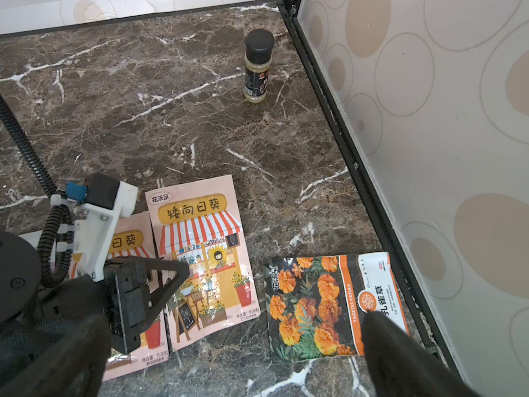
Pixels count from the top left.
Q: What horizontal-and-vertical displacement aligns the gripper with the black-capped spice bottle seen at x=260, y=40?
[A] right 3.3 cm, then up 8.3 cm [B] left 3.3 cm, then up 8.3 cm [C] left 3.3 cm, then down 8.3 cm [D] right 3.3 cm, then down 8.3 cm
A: A
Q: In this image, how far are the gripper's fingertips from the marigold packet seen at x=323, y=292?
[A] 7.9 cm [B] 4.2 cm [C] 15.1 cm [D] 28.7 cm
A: D
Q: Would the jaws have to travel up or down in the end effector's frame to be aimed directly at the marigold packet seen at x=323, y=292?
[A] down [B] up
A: A
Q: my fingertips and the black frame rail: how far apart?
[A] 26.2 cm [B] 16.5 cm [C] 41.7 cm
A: C
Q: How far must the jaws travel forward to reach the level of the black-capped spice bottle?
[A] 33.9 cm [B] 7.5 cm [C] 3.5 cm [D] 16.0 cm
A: A
